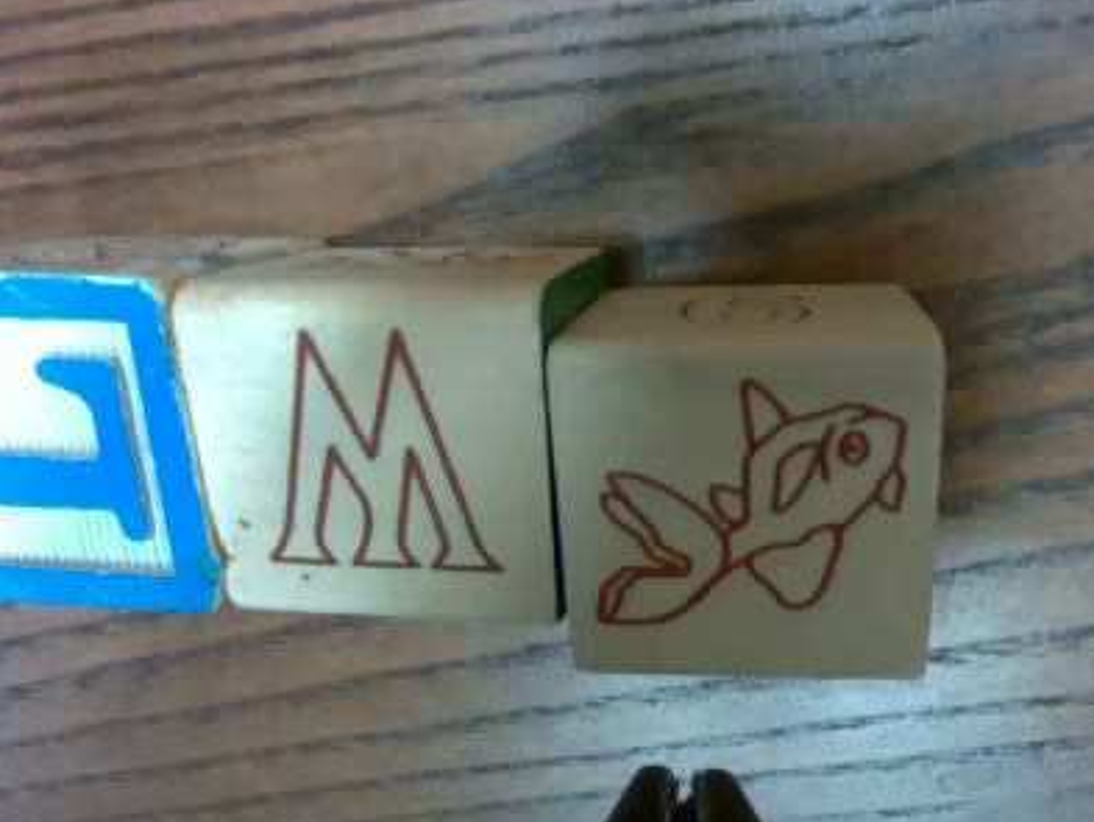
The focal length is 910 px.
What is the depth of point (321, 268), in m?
0.077
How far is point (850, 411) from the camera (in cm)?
6.8
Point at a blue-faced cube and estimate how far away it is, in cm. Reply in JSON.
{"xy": [4, 341], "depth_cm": 7.3}
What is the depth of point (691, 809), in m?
0.085
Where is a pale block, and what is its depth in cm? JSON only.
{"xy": [747, 397], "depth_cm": 6.9}
